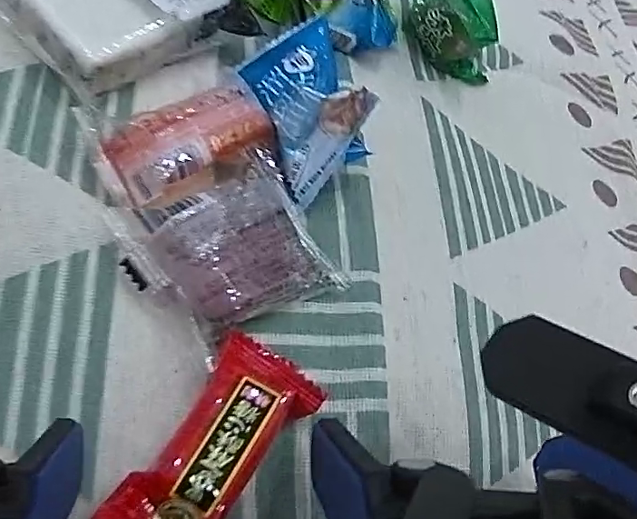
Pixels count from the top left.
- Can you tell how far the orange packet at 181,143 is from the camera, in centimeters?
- 19.3 centimeters
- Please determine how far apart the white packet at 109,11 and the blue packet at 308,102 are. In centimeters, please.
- 7.1 centimeters
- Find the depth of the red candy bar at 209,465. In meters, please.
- 0.159 meters
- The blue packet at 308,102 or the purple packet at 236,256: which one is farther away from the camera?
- the blue packet
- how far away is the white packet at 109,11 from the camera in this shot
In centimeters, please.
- 20.0 centimeters
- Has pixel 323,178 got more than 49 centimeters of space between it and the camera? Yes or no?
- no
